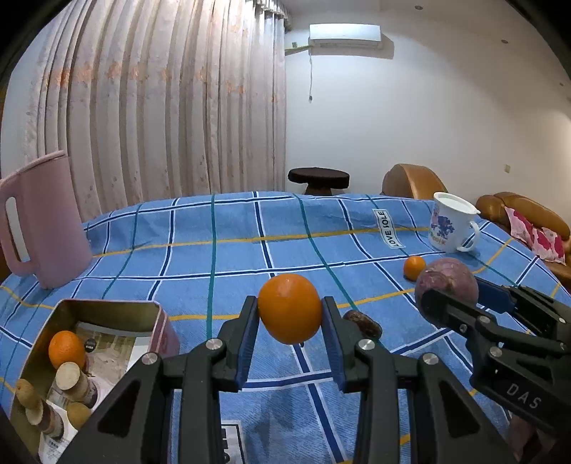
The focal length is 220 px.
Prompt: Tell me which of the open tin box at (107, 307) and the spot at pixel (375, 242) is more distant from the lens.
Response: spot at pixel (375, 242)

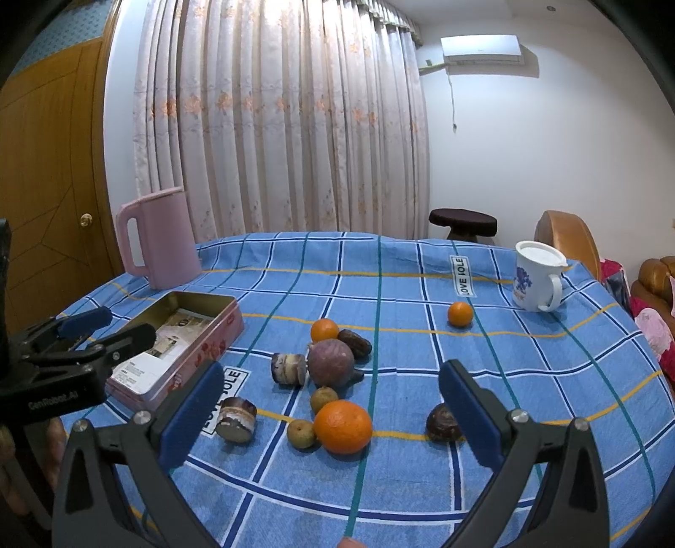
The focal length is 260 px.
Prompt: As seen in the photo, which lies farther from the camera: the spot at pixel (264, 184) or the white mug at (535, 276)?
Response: spot at pixel (264, 184)

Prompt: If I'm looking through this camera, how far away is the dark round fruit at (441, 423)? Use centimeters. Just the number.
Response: 17.5

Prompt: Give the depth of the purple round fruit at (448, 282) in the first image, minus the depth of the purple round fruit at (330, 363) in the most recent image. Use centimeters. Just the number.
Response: -12.0

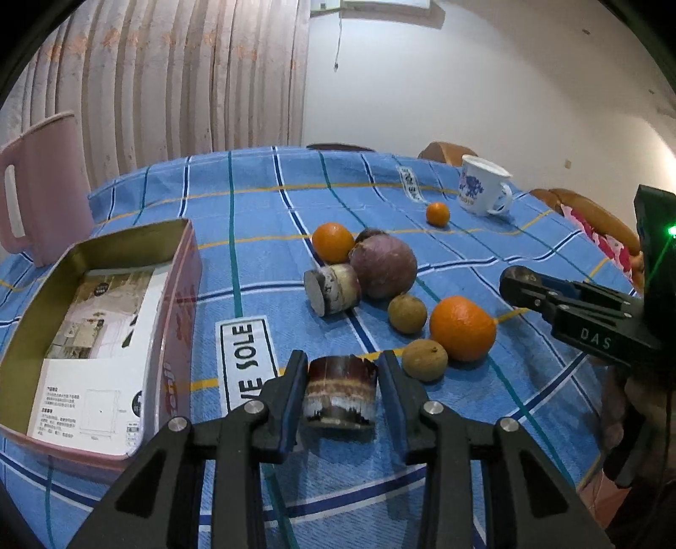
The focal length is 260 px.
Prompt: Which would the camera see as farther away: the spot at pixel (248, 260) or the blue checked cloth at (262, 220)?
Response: blue checked cloth at (262, 220)

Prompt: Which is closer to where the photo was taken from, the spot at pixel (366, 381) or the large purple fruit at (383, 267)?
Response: spot at pixel (366, 381)

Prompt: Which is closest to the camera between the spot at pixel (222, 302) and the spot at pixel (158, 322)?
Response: spot at pixel (158, 322)

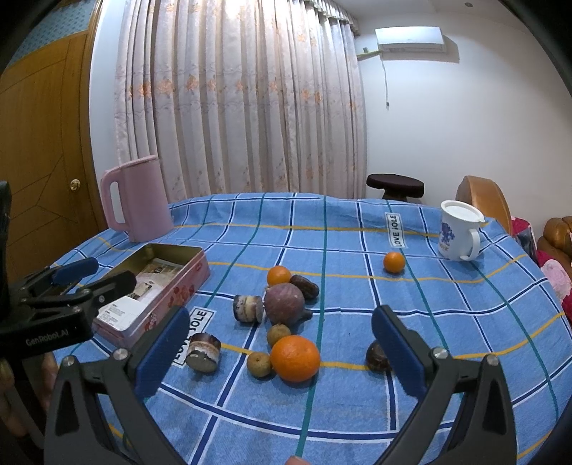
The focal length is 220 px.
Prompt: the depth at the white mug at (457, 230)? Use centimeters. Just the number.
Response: 30.1

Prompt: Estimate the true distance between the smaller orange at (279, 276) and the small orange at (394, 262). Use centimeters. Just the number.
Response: 18.5

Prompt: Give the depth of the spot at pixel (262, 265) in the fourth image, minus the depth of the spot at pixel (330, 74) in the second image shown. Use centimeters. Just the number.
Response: -87.1

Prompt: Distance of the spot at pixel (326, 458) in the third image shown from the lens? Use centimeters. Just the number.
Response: 10.5

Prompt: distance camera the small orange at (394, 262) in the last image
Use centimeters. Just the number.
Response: 31.4

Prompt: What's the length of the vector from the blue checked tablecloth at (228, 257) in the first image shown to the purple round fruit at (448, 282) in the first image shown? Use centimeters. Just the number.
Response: 27.6

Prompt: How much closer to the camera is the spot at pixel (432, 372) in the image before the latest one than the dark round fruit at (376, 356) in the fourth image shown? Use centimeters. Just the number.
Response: 3.7

